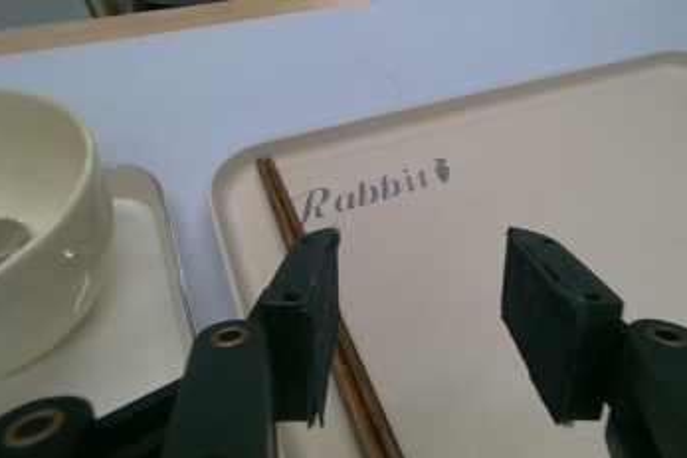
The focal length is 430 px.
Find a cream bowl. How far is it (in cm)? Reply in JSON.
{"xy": [30, 167], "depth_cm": 18.4}
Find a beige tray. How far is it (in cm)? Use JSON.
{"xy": [630, 157], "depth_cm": 26.2}
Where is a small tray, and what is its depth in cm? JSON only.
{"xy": [119, 355], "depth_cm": 16.9}
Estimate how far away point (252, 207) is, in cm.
22.1
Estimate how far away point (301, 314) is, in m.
0.073
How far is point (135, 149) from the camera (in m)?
0.250
